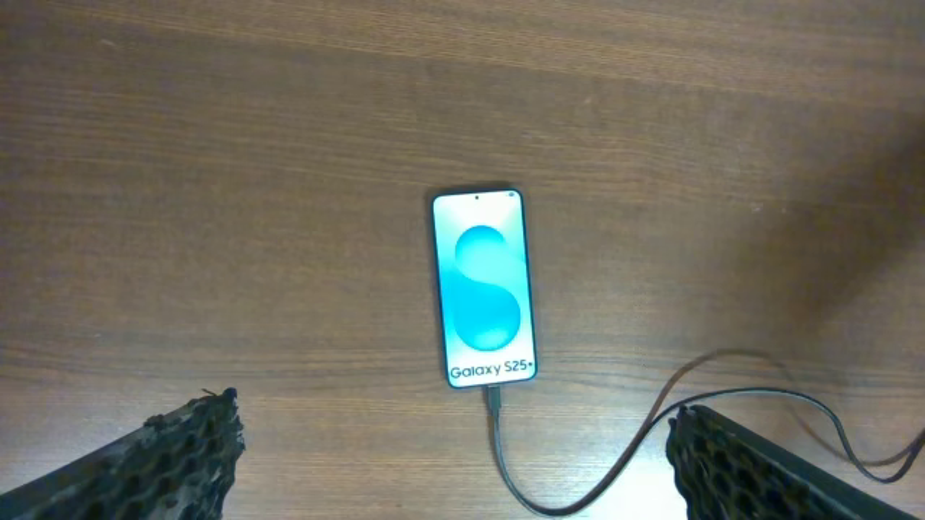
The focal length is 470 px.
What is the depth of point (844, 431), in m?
0.437
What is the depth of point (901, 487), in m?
0.446
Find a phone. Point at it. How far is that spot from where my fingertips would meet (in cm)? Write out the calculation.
Where the fingertips would meet: pixel (458, 426), depth ≈ 9.5 cm
Phone: pixel (480, 228), depth ≈ 38.3 cm
Ahead = object depth − fingertip depth = 38.3 − 9.5 = 28.8 cm
Right of the fingertips ≈ 1.5 cm
Down from the fingertips ≈ -6.0 cm
Distance = √(ahead² + right² + down²) = √(28.8² + 1.5² + (-6.0)²) = 29.5 cm
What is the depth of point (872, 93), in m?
0.439
